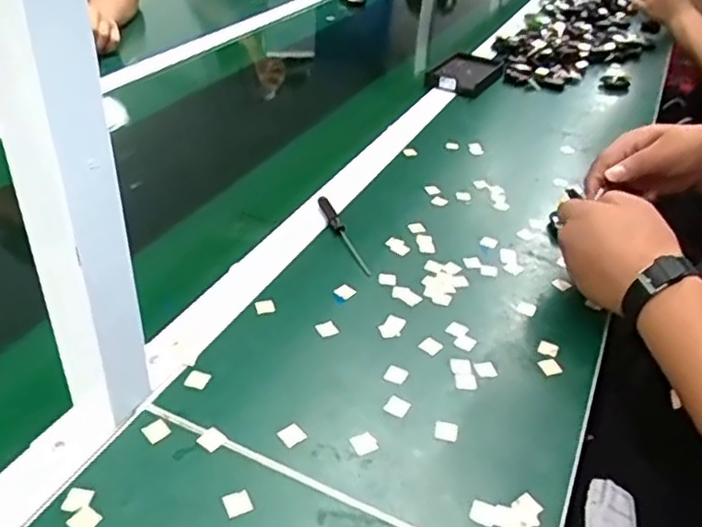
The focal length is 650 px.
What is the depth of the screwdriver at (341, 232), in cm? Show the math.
Edges: (321, 195), (366, 275)
Physical size across the view ≈ 9.5 cm
Size in pixels = √((366 − 321)² + (275 − 195)²) = 92 px
Distance = focal length × physical size / size in pixels = 650 × 9.5 / 92 = 67.1 cm
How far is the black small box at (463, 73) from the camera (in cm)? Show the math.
Edges: (424, 84), (502, 65)
Physical size across the view ≈ 13.5 cm
Size in pixels = √((502 − 424)² + (84 − 65)²) = 80 px
Distance = focal length × physical size / size in pixels = 650 × 13.5 / 80 = 109.7 cm
